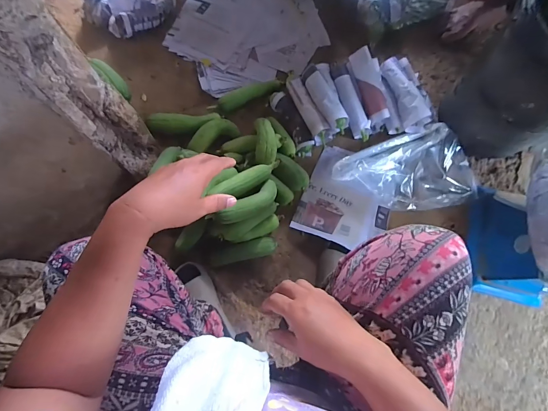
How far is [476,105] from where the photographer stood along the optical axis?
0.846 metres

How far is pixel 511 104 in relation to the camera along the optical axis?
2.515 ft

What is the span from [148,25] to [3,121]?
2.190ft

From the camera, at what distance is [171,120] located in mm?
879

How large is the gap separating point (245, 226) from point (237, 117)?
1.196ft

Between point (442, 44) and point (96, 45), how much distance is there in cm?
115.5

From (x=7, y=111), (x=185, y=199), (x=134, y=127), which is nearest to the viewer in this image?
(x=185, y=199)

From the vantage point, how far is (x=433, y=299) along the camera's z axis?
33.9cm

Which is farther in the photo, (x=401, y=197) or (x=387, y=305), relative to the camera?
(x=401, y=197)

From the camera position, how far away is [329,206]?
864mm

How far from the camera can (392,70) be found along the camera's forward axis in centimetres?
86.8

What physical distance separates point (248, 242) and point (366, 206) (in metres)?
0.341

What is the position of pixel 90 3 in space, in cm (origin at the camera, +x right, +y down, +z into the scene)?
(-56.8, -62.1, 89.7)

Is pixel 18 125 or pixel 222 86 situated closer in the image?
pixel 18 125

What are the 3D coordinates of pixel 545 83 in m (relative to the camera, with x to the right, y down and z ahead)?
(0.557, -0.252, 0.687)

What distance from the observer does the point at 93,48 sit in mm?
974

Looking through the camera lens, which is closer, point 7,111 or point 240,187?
point 7,111

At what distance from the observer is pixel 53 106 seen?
0.494 m

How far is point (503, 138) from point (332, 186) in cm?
45.1

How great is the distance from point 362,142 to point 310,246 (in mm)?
343

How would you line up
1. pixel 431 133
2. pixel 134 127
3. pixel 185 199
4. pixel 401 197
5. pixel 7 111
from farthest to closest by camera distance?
pixel 431 133
pixel 401 197
pixel 134 127
pixel 7 111
pixel 185 199

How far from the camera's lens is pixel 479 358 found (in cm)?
80.5

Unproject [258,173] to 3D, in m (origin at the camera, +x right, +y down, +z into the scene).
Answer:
(-0.042, -0.078, 0.747)
